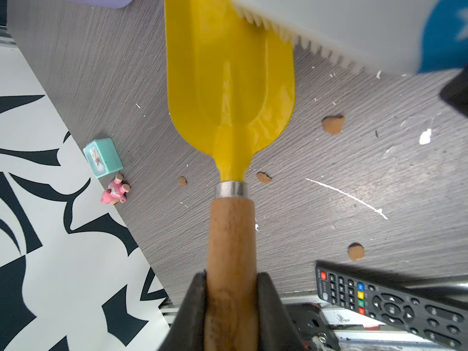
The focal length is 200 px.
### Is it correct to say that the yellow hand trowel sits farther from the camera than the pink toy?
no

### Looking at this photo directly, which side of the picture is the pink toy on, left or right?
left

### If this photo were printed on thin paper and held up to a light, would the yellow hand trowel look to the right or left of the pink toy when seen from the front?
right

